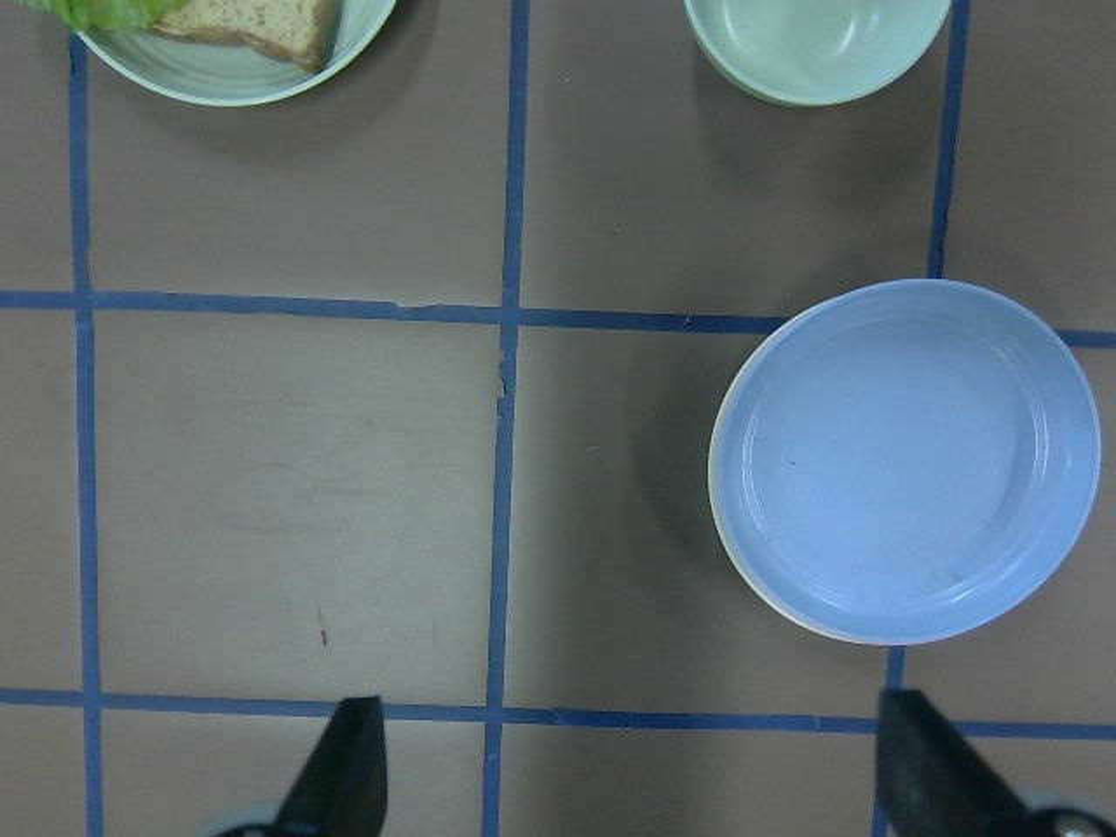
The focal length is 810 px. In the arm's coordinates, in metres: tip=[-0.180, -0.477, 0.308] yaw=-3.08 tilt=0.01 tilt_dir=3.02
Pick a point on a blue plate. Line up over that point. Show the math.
Blue plate: at (904, 452)
Where the gripper would land: (578, 460)
Offset right in the picture ≈ 0.192 m
Offset up in the picture ≈ 0.002 m
Picture right, in the arm's axes = (cos(yaw), sin(yaw)) = (cos(-3.08), sin(-3.08)) = (-0.998, -0.062)
Picture up, in the arm's axes = (-sin(yaw), cos(yaw)) = (0.062, -0.998)
Move = offset right * picture right + offset up * picture up = 0.192 * (-0.998, -0.062) + 0.002 * (0.062, -0.998) = (-0.191, -0.014) m
Target = tip + move = (-0.180, -0.477) + (-0.191, -0.014) = (-0.371, -0.491) m
Distance to move = sqrt((-0.191)^2 + (-0.014)^2) = 0.192 m
Lined up already (within 0.02 m)? 0.192 >= 0.02, so no
